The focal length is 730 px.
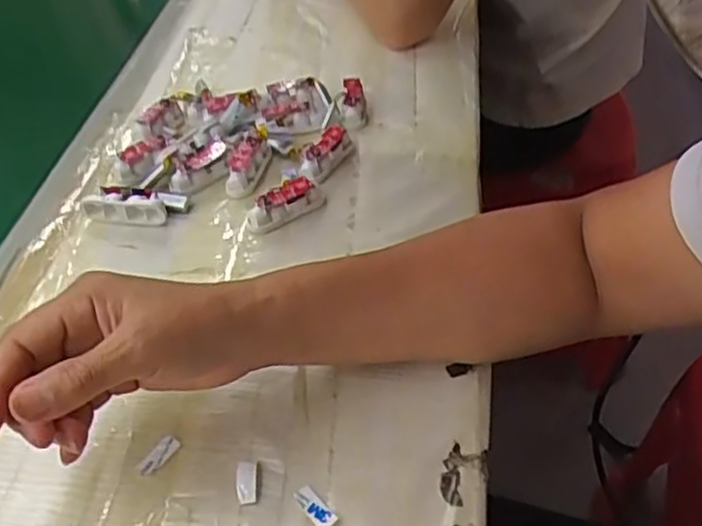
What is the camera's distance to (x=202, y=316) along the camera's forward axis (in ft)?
1.130

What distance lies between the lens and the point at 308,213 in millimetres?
535

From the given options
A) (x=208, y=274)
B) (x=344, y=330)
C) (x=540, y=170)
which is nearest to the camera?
(x=344, y=330)

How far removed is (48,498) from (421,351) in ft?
0.696

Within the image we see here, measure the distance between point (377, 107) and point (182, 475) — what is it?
36.9 centimetres

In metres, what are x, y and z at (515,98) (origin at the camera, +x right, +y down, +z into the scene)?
(0.207, -0.207, 0.916)

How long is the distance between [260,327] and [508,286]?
0.460 feet

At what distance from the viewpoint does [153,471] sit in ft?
1.270

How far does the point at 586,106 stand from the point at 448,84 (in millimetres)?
415

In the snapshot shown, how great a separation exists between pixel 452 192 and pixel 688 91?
4.585 ft

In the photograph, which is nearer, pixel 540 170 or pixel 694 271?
pixel 694 271

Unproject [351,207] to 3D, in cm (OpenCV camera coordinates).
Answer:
(0.0, -4.1, 54.1)

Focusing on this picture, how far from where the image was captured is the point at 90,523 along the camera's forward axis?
368mm

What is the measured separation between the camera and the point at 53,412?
1.055 ft

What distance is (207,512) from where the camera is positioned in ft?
1.208

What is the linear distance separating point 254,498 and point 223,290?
0.352ft

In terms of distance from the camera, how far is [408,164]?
1.893 feet

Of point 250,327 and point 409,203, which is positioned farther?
point 409,203

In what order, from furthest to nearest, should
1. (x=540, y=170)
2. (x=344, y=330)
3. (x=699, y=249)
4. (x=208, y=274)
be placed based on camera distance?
1. (x=540, y=170)
2. (x=208, y=274)
3. (x=344, y=330)
4. (x=699, y=249)

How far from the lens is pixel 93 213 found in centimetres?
52.9

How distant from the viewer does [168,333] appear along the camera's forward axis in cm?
33.6

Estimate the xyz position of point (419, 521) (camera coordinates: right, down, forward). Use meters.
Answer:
(0.034, 0.128, 0.360)
